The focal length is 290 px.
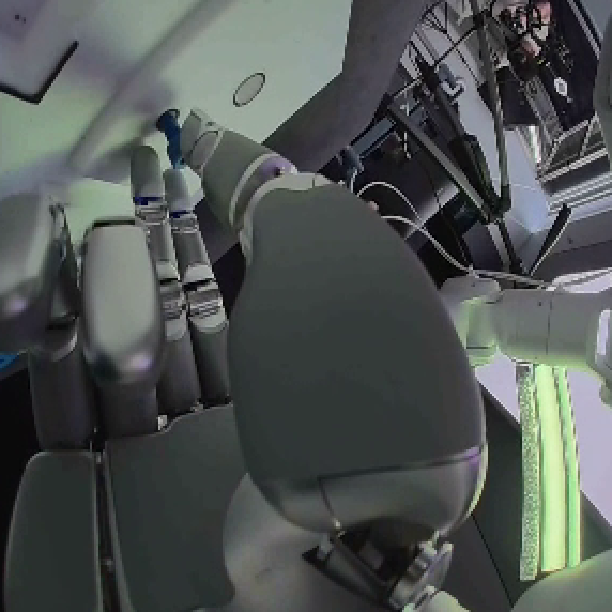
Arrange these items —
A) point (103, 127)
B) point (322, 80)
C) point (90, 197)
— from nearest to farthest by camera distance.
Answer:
point (103, 127), point (90, 197), point (322, 80)

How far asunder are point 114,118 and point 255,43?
72mm

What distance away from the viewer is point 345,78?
254 mm

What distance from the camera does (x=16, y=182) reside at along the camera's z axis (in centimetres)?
6.8

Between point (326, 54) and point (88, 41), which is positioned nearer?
point (88, 41)

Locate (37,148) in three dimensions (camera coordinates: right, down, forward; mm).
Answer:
(-97, -42, 67)

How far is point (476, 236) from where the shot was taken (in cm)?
278.5

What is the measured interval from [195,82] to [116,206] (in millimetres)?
81

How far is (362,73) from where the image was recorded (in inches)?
10.94

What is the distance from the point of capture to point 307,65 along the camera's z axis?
168mm

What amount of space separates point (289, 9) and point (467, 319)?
0.43 m

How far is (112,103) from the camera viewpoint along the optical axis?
0.260 feet

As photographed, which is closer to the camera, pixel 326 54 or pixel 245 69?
pixel 245 69

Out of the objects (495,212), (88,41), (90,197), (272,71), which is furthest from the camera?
(495,212)

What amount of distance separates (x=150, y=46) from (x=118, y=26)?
0.054ft

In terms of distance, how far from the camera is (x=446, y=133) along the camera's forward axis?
0.70m

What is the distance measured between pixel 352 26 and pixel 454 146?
2.074ft

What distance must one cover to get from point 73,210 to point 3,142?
0.06m

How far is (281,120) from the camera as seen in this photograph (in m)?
0.22

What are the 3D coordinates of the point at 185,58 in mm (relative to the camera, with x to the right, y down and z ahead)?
(-44, -74, 84)

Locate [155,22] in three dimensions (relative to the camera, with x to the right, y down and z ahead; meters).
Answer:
(-0.048, -0.074, 0.065)

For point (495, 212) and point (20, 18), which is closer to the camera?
point (20, 18)

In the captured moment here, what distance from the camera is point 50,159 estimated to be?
75mm
